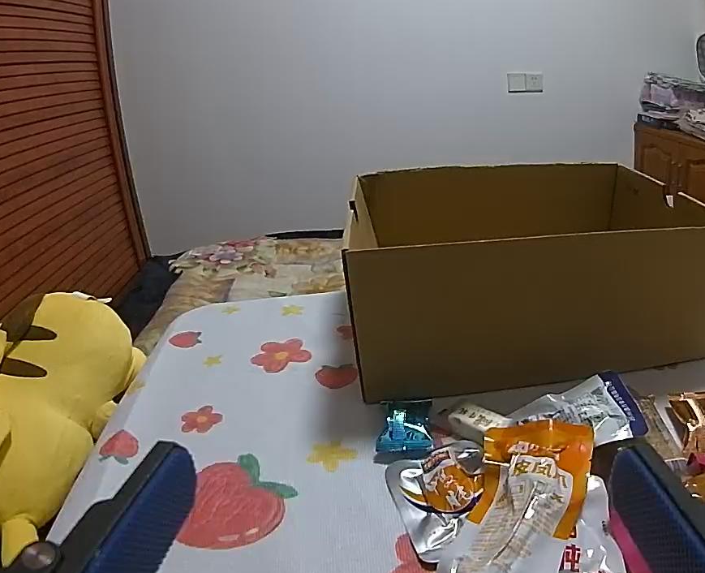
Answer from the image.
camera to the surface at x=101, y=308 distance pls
About 68.9 cm
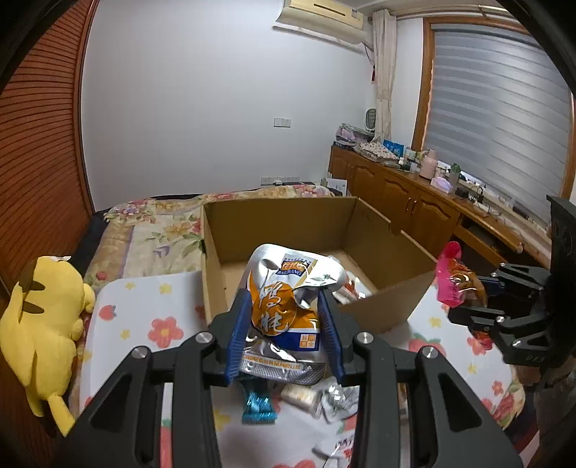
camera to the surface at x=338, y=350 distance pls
About 7.3 cm
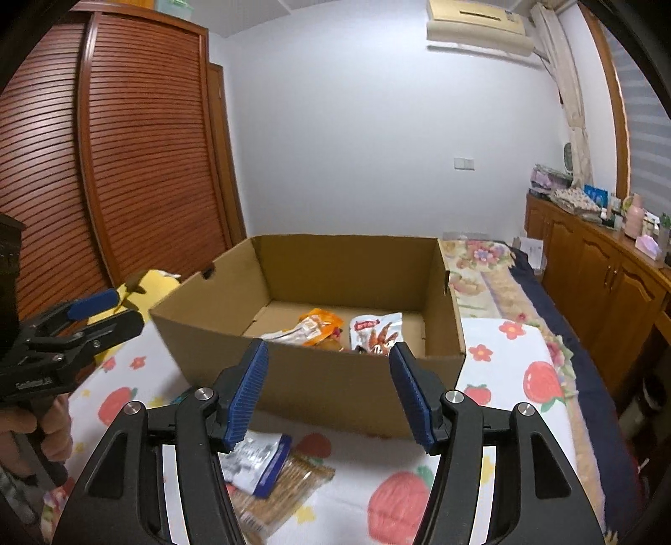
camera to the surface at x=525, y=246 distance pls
About 152.2 cm
